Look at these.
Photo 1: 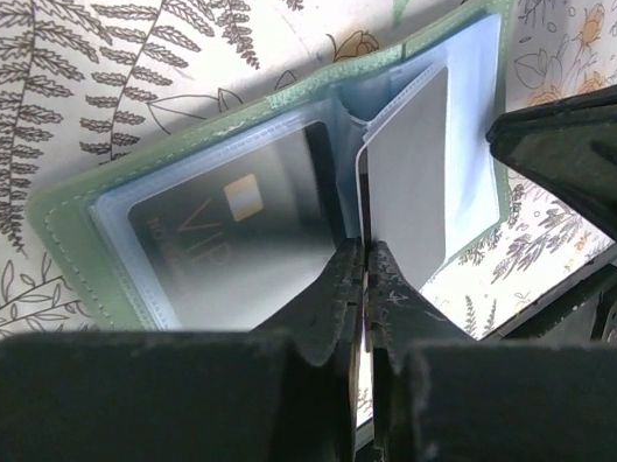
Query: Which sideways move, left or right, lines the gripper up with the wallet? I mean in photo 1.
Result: left
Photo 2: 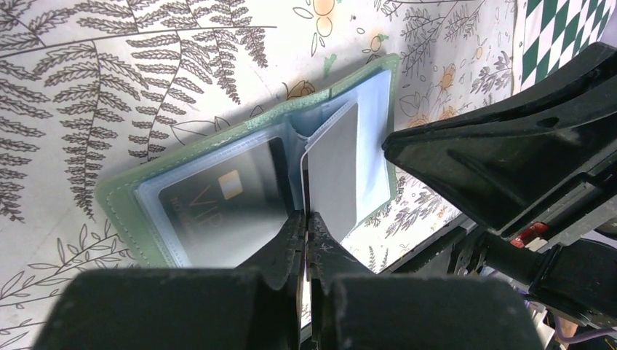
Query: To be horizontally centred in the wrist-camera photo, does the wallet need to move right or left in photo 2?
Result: right
